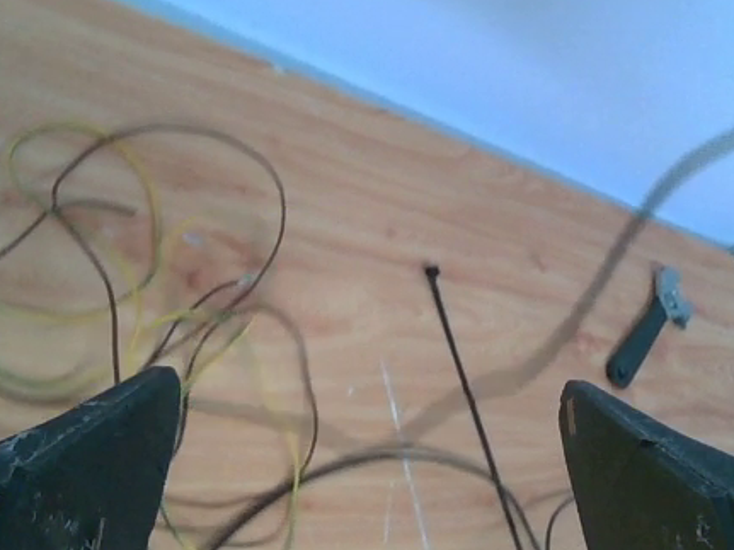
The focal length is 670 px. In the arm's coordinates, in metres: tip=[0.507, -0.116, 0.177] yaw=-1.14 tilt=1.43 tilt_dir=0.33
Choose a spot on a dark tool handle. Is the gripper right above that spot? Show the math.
Dark tool handle: pixel (625, 360)
Going straight down, the gripper lands at: (133, 513)
Gap right in the image ≈ 0.364 m
Gap up in the image ≈ 0.176 m
Image right, in the arm's axes = (cos(yaw), sin(yaw)) = (cos(-1.14), sin(-1.14)) = (0.418, -0.909)
Image up, in the arm's axes = (-sin(yaw), cos(yaw)) = (0.909, 0.418)
Move = gap right * image right + gap up * image up = 0.364 * (0.418, -0.909) + 0.176 * (0.909, 0.418) = (0.312, -0.257) m
New position = tip + move = (0.507, -0.116) + (0.312, -0.257) = (0.819, -0.373) m
Distance to move = sqrt(0.312^2 + (-0.257)^2) = 0.404 m
Lined up (within 0.02 m)? 0.404 >= 0.02, so no
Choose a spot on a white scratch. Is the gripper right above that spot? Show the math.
White scratch: pixel (395, 412)
Going straight down, the gripper lands at: (133, 513)
Gap right in the image ≈ 0.133 m
Gap up in the image ≈ 0.076 m
Image right, in the arm's axes = (cos(yaw), sin(yaw)) = (cos(-1.14), sin(-1.14)) = (0.418, -0.909)
Image up, in the arm's axes = (-sin(yaw), cos(yaw)) = (0.909, 0.418)
Move = gap right * image right + gap up * image up = 0.133 * (0.418, -0.909) + 0.076 * (0.909, 0.418) = (0.125, -0.089) m
New position = tip + move = (0.507, -0.116) + (0.125, -0.089) = (0.632, -0.205) m
Distance to move = sqrt(0.125^2 + (-0.089)^2) = 0.153 m
Lined up (within 0.02 m)? 0.153 >= 0.02, so no
